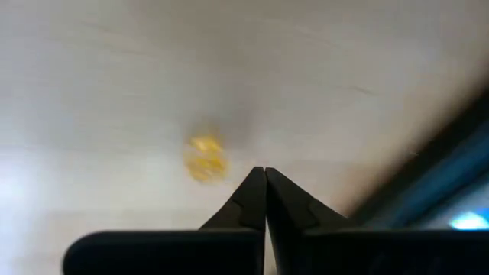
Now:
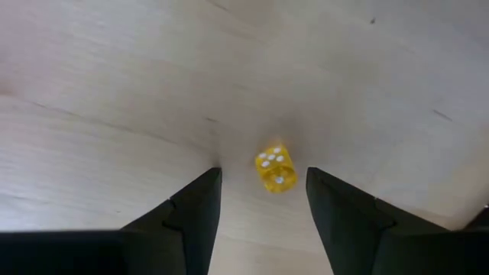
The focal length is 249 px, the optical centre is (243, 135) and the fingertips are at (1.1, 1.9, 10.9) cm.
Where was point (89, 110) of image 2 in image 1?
out of view
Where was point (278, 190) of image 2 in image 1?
[206, 179]
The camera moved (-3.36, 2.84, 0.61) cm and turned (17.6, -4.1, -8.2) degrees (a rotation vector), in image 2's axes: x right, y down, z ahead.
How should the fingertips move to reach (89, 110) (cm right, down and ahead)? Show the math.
Match in image 1: out of view, so can't triangulate
Estimated depth ≈ 9.0 cm
Right of the camera = (x - centre x) · depth / focal length = (89 - 243) · 9.0 / 249 = -5.6 cm
Down from the camera = (y - centre y) · depth / focal length = (110 - 135) · 9.0 / 249 = -0.9 cm
Offset = (right, down, depth) - fingertips = (-5.6, -0.9, 9.0) - (1.1, 1.9, 10.9) = (-6.7, -2.8, -1.9) cm
Would closing now pinch that exact spot? no
